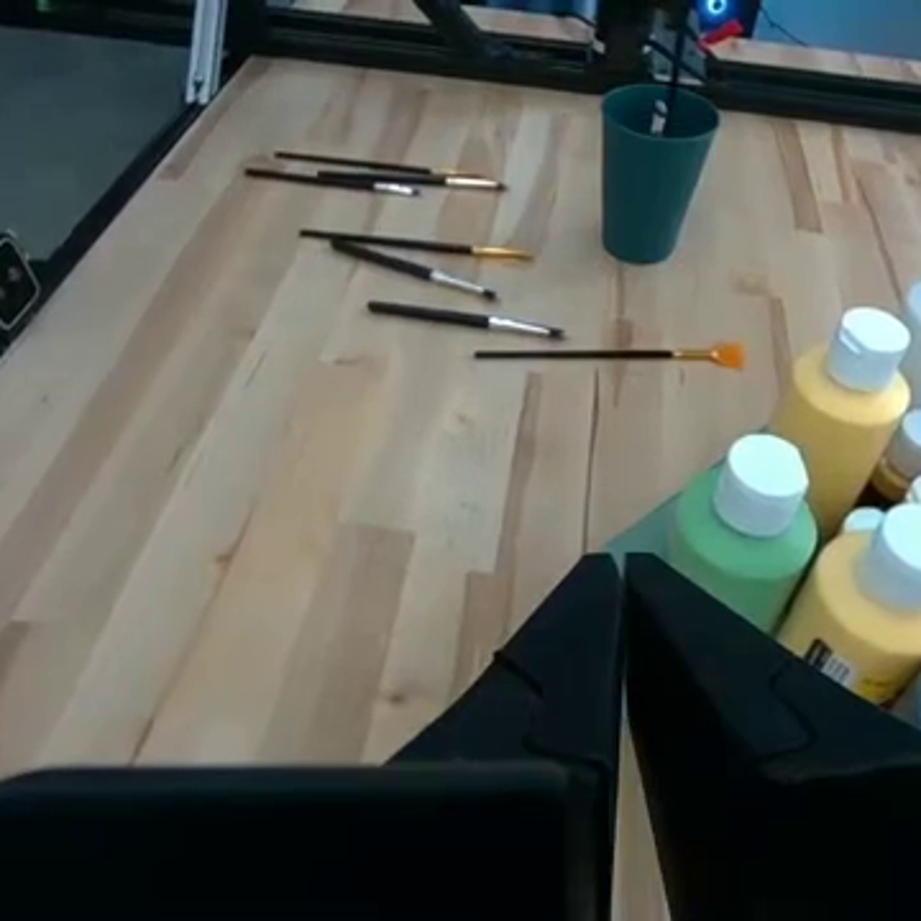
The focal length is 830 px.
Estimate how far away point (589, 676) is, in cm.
7.1
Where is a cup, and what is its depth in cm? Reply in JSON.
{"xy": [651, 162], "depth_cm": 56.6}
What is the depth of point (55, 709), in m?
0.358
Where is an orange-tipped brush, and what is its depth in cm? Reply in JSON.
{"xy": [725, 354], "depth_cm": 55.8}
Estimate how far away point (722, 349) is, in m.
0.560
